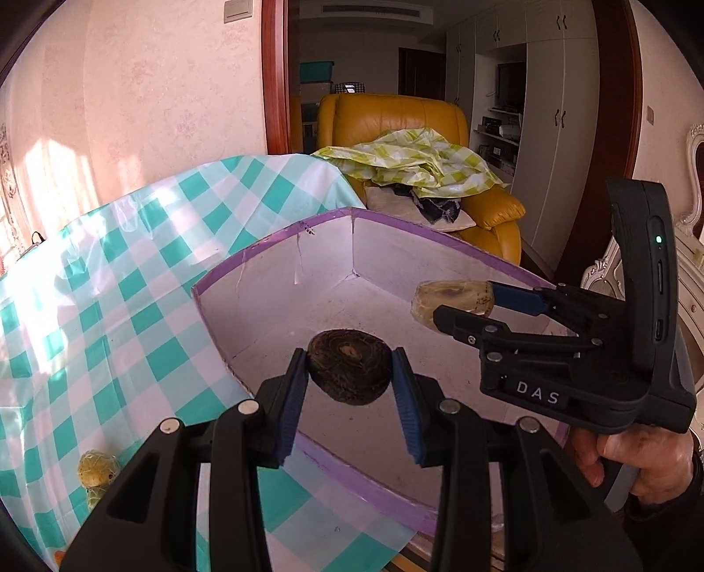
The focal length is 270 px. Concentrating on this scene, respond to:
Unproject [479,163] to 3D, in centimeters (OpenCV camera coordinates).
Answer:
(60.6, -58.9, 107.2)

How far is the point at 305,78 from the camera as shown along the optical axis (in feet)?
9.796

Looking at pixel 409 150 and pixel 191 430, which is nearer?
pixel 191 430

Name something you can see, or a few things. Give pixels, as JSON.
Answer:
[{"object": "teal-and-white checked plastic cloth", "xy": [110, 308]}]

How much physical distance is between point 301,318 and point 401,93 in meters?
4.929

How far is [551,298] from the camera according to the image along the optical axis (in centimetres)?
15.7

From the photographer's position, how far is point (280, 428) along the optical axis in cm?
7.2

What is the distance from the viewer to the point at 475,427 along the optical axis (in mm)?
65

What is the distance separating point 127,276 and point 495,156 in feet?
9.193

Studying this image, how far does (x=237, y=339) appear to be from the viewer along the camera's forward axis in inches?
11.69

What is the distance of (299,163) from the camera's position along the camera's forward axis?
41.6cm

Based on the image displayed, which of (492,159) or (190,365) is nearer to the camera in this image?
(190,365)

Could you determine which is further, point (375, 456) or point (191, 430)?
point (375, 456)

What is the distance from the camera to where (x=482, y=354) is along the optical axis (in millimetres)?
120

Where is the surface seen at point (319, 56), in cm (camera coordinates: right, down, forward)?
(-48.1, -359.9, 302.7)

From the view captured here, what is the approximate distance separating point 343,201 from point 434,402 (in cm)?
36.1

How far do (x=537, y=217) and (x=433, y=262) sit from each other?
190.2 centimetres

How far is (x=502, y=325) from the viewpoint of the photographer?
129 mm
